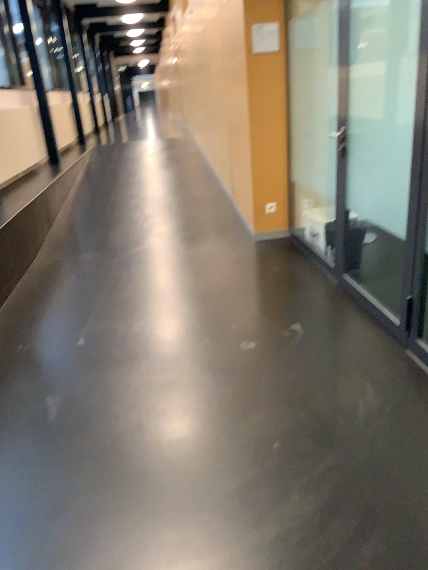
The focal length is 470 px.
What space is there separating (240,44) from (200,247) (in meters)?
1.73

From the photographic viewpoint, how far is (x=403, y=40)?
2090mm

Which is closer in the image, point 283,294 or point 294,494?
point 294,494

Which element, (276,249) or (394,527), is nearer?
(394,527)

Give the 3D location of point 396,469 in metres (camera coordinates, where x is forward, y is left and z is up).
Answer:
(1.72, -0.67, -0.70)

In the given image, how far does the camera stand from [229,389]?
227 cm

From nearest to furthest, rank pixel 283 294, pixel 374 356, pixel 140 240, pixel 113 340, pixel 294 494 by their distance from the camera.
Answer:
pixel 294 494 < pixel 374 356 < pixel 113 340 < pixel 283 294 < pixel 140 240

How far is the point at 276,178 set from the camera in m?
4.20

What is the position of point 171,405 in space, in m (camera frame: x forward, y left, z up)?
(2.18, 0.19, -0.58)

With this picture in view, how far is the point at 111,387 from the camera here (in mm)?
2363

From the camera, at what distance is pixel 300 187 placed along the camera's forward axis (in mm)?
4262

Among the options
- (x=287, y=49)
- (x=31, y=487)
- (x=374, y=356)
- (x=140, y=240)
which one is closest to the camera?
(x=31, y=487)

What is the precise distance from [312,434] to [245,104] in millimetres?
2897

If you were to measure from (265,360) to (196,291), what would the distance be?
3.57 ft

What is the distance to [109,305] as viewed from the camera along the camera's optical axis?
132 inches

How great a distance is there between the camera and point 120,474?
1.80 m

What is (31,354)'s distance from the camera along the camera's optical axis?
9.10ft

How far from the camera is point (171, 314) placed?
313 cm

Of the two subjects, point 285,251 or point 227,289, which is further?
point 285,251

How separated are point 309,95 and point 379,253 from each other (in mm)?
1449

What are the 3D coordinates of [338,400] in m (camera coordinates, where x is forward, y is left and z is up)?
(2.12, -0.56, -0.55)

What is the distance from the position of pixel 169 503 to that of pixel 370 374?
1.17m

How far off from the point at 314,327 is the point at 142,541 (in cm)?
163
